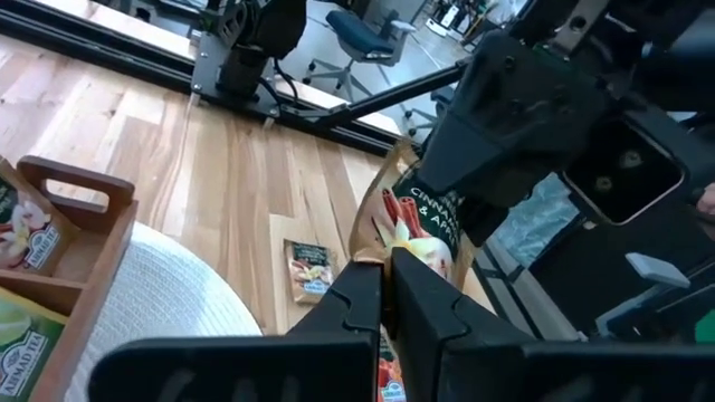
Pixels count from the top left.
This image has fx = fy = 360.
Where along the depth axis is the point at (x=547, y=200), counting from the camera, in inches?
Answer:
92.8 inches.
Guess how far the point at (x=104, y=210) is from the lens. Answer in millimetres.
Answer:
276 millimetres.
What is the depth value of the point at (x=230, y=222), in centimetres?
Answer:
38.1 centimetres.
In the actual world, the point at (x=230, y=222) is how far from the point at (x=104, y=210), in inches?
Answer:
4.8 inches.
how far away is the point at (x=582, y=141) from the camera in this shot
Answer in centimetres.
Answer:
16.6 centimetres.
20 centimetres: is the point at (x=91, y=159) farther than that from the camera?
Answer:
Yes.
